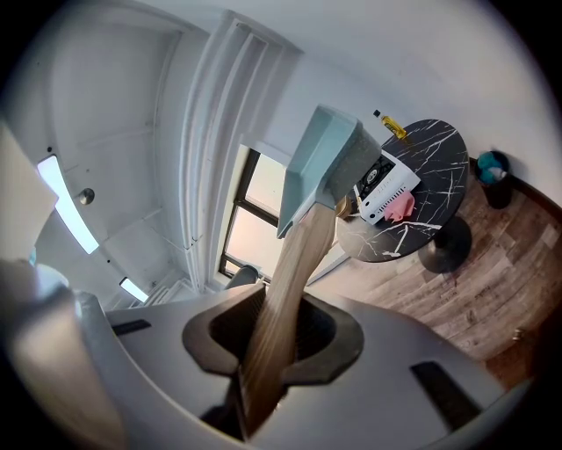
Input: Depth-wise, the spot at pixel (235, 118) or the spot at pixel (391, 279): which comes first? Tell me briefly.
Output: Going with the spot at pixel (391, 279).
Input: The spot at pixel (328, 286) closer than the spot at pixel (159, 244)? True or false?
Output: True
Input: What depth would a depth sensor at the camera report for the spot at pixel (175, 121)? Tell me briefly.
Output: Looks like 1.18 m.
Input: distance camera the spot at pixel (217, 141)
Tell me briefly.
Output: About 1.23 m.
